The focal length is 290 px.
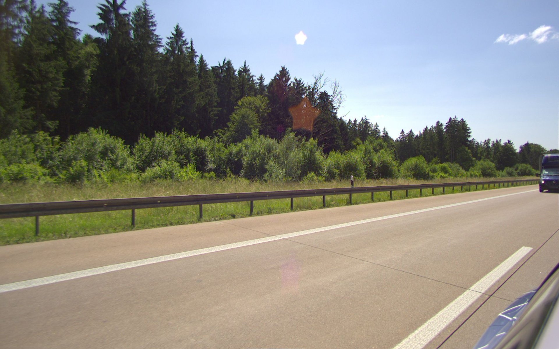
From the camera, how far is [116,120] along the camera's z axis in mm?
38094

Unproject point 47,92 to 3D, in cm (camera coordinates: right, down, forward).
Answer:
(-2696, -891, 3417)

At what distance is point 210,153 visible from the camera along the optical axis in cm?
4004

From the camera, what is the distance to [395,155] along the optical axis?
59.2 metres

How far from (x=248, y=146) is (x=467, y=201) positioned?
102ft

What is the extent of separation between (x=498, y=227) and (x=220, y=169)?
3374cm

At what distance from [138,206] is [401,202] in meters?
11.7

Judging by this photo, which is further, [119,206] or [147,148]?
[147,148]

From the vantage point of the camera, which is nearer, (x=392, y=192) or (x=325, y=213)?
(x=325, y=213)

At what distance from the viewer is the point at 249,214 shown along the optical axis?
10.1 meters

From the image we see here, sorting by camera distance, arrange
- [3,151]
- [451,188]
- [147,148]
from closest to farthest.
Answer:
[3,151]
[451,188]
[147,148]

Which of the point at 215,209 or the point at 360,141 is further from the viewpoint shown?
the point at 360,141

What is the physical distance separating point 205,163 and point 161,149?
6.94 meters

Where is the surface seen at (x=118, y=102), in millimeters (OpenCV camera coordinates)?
(-20778, -8766, 38218)

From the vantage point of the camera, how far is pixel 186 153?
34.8m

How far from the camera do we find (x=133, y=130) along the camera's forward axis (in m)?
39.5

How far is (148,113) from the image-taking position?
40232 millimetres

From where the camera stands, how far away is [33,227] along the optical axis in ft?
23.5

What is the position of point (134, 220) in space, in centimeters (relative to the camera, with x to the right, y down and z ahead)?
(-392, 130, 800)

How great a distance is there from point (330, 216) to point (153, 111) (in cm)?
3629

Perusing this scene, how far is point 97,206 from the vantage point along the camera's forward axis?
7256 millimetres

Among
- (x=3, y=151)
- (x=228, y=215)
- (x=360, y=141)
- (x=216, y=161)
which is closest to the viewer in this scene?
(x=228, y=215)

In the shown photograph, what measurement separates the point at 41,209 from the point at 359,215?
28.7ft
